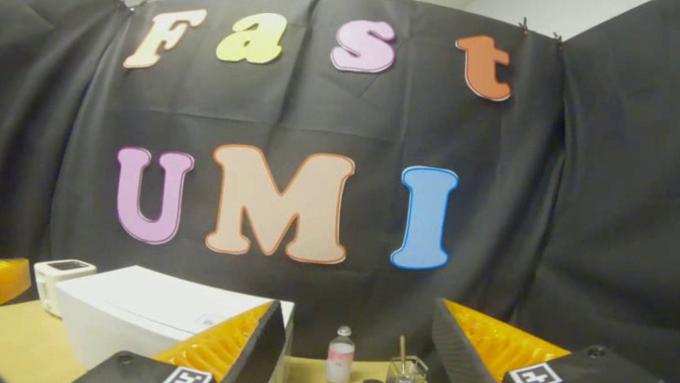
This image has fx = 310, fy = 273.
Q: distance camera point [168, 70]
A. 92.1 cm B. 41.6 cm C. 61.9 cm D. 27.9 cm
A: A
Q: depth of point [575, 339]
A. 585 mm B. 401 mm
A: A
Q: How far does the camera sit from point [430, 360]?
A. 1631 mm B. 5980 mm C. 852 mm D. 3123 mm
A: C
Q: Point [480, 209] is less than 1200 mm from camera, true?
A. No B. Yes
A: B
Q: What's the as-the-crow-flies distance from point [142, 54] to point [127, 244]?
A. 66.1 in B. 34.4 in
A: B
